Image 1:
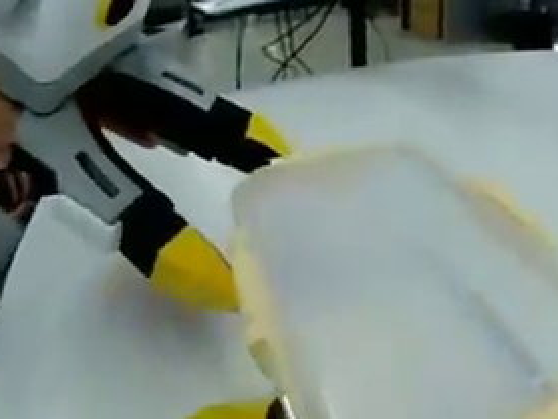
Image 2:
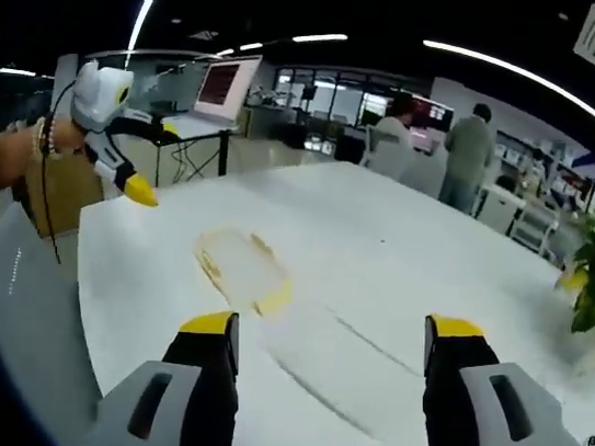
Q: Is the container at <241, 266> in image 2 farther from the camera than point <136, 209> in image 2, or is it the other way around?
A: point <136, 209> in image 2
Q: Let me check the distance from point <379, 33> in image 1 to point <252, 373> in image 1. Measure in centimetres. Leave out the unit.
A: 541.8
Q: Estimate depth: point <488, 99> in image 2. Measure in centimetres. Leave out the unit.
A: 332.9
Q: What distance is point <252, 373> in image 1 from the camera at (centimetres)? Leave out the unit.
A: 20.4
